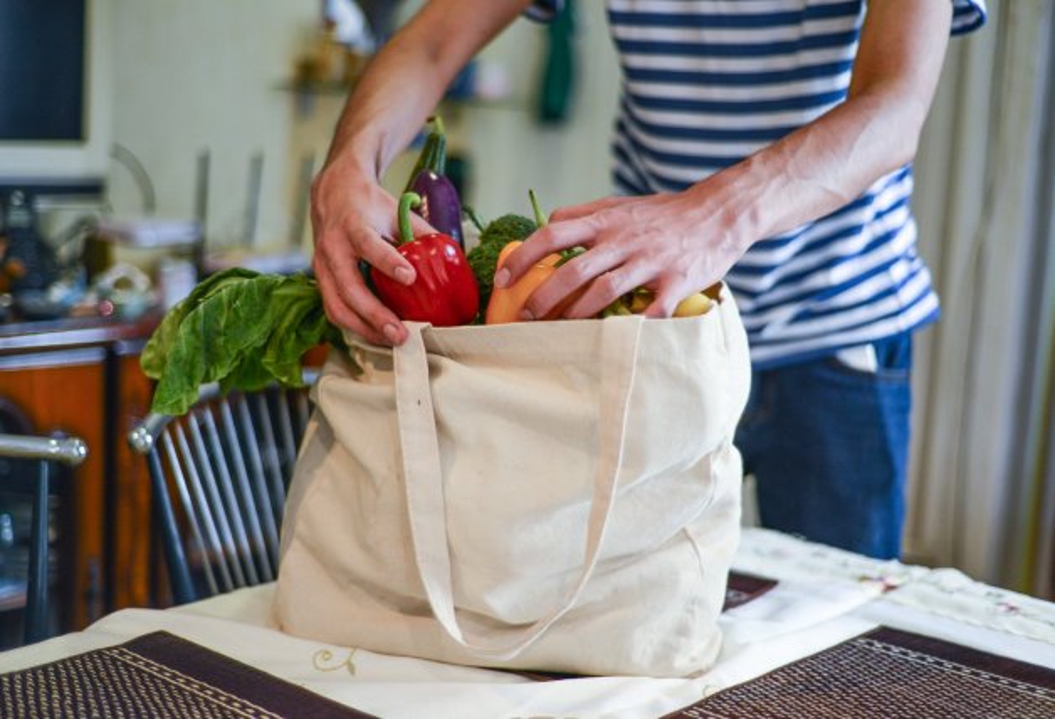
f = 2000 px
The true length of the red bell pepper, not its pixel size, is 0.1 meters.
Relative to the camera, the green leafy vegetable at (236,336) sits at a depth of 1.7 meters.
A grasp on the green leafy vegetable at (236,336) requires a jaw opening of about 0.1 meters.
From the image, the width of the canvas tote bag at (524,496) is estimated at 0.4 meters.
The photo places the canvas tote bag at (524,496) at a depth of 1.5 meters.
